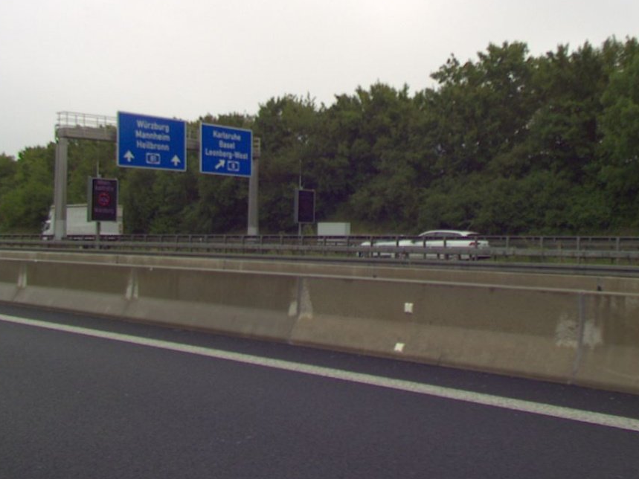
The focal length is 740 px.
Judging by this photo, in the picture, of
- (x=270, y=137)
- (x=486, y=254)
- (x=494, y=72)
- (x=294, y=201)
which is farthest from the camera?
(x=270, y=137)

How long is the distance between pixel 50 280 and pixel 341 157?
1892 inches

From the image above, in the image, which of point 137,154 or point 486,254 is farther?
point 137,154

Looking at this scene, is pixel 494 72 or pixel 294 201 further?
pixel 294 201

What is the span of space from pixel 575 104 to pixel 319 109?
81.1 feet

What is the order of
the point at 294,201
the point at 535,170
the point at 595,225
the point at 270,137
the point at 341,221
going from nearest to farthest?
the point at 595,225, the point at 535,170, the point at 294,201, the point at 341,221, the point at 270,137

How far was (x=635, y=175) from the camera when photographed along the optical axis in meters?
40.6

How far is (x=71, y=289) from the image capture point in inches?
492

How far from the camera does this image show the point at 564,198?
44.6 m

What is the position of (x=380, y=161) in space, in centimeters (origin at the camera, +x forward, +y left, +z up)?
(5526, -458, 567)

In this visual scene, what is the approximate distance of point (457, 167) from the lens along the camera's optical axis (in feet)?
170

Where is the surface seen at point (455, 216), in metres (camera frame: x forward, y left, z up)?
(48.65, -8.97, 1.51)

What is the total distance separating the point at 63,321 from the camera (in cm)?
1147

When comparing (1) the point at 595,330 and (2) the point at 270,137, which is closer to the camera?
(1) the point at 595,330

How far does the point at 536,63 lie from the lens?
4908 cm

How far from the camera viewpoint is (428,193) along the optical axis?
5174 cm

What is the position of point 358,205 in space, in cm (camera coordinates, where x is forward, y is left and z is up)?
(5515, -287, 250)

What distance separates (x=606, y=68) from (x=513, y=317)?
43.9m

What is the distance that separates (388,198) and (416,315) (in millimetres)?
45778

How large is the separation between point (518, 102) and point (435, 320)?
46.6 metres

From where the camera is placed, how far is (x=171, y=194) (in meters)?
68.0

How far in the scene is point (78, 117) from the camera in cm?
4600

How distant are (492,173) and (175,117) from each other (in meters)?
21.9
